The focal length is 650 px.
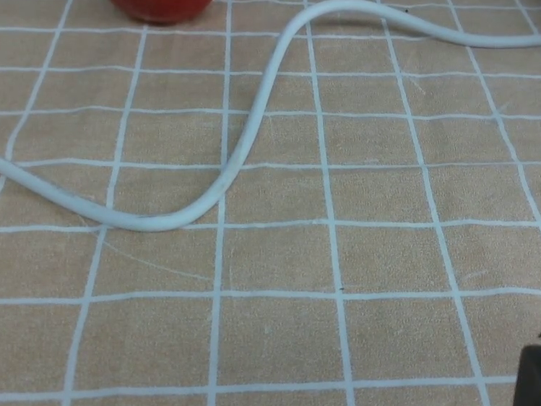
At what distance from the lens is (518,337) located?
0.243 m

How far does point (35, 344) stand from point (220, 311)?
0.214 ft

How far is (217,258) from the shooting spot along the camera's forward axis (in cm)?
26.7

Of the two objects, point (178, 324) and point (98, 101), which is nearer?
point (178, 324)

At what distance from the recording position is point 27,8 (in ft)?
1.303

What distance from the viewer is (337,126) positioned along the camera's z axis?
0.330 metres

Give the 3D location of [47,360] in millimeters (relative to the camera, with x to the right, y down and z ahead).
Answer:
(-77, 55, 233)

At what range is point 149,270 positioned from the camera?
0.261m

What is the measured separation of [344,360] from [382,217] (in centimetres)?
7.6

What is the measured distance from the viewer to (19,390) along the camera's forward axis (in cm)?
22.4

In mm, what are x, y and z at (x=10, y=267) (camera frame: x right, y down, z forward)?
(-100, 25, 261)

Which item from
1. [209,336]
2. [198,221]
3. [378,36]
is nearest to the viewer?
[209,336]

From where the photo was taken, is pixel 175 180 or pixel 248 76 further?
pixel 248 76

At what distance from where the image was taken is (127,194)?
29.1 centimetres

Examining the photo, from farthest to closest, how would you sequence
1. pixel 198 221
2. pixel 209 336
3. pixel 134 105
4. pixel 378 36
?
1. pixel 378 36
2. pixel 134 105
3. pixel 198 221
4. pixel 209 336

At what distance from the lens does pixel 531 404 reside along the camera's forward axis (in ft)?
0.330

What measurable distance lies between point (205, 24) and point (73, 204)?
162 mm

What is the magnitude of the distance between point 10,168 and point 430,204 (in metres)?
0.186

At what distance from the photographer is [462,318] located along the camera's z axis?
0.249m

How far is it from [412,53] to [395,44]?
0.012 metres

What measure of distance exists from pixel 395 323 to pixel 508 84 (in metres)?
0.184

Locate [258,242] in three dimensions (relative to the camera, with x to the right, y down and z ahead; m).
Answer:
(-0.005, 0.017, 0.273)

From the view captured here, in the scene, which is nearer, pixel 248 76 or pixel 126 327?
pixel 126 327
